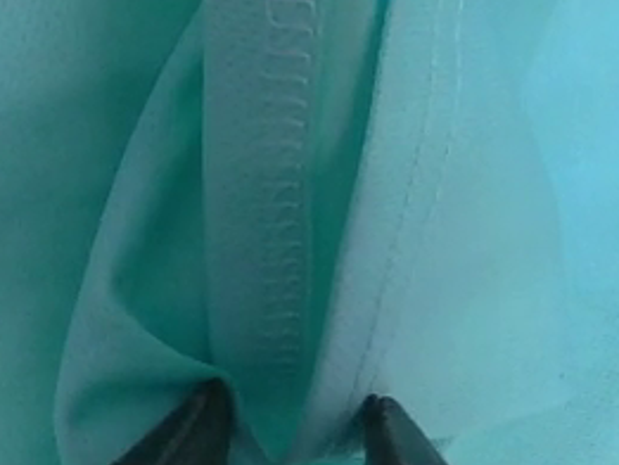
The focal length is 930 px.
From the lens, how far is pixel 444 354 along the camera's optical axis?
15.8cm

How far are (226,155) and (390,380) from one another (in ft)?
0.16

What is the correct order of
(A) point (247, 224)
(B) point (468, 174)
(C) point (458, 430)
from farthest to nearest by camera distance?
(C) point (458, 430) → (B) point (468, 174) → (A) point (247, 224)

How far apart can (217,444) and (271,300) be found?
2.2 cm

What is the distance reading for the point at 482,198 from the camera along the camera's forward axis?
0.15m

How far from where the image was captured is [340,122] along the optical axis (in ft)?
0.40

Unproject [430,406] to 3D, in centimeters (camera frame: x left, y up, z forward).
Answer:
(-2.1, -3.1, 16.1)

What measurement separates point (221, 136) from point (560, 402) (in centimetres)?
11.5

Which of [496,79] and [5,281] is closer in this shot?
[5,281]

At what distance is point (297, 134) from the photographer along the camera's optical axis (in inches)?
4.69

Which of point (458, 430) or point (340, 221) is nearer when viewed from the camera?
point (340, 221)

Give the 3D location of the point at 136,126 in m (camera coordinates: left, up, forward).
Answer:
(0.025, 0.015, 0.135)

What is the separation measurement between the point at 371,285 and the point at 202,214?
1.08 inches

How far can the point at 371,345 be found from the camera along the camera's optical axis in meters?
0.14

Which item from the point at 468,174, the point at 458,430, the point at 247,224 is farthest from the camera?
the point at 458,430

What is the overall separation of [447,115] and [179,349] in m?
0.05

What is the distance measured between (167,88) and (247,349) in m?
0.04

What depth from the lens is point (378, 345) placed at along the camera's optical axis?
138mm

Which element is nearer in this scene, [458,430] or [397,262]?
[397,262]

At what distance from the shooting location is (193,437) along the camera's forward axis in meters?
0.12

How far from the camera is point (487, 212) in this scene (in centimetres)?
15.7

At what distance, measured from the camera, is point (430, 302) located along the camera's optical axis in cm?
15.0

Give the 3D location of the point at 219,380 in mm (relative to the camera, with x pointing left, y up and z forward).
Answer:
(14, -23, 141)
